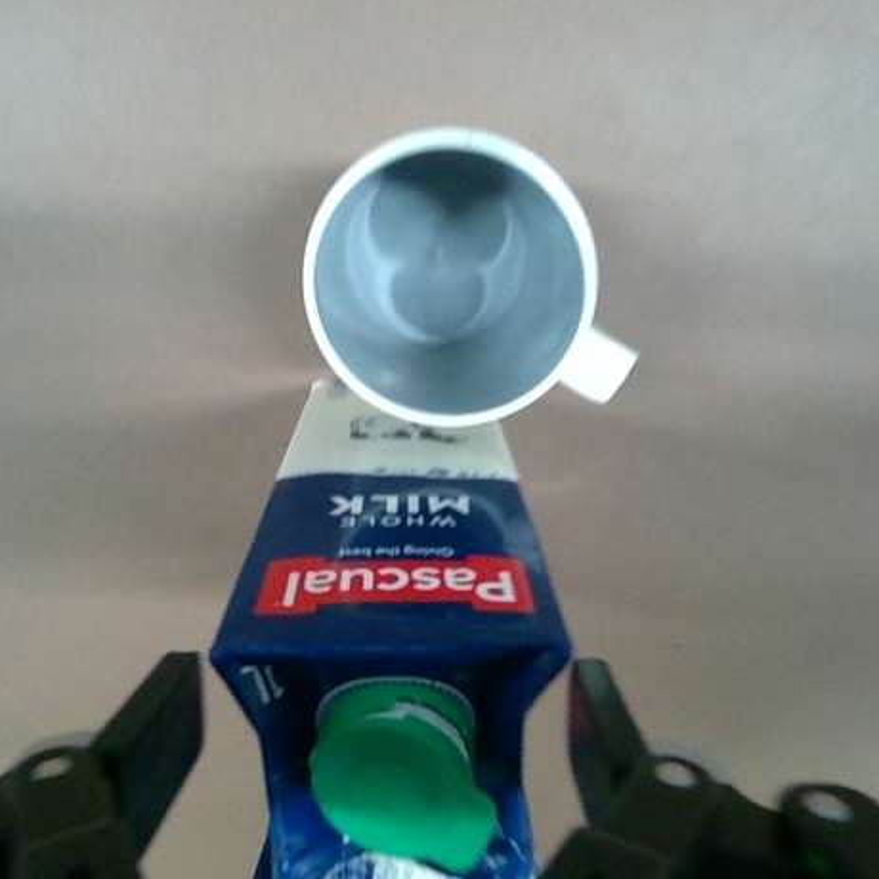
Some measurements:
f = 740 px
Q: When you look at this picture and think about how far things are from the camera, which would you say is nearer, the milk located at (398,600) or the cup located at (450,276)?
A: milk
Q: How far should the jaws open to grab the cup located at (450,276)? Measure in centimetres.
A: 8.1
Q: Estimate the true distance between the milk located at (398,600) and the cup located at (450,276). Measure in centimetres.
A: 17.0
